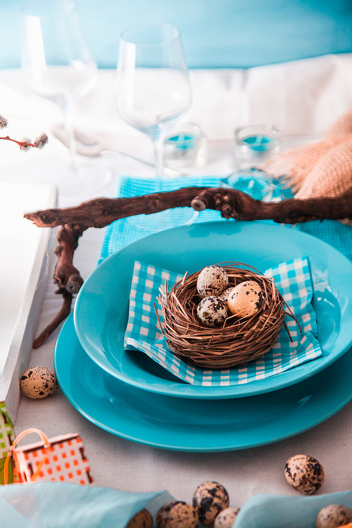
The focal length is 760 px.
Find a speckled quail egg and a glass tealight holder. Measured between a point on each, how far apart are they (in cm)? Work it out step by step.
Speckled quail egg: pixel (304, 474), depth: about 55.1 cm
Glass tealight holder: pixel (185, 147), depth: about 105.4 cm
Offset across the image: about 32.5 cm
Depth offset = 105.4 - 55.1 = 50.3 cm
Distance = sqrt(offset across the image^2 + depth offset^2) = sqrt(32.5^2 + 50.3^2) = 59.9 cm
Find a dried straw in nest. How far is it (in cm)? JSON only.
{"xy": [232, 329], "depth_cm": 63.0}
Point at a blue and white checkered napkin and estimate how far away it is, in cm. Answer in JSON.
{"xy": [245, 373], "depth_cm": 61.3}
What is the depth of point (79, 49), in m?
0.929
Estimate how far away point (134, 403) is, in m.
0.608
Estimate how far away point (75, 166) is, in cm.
104.9
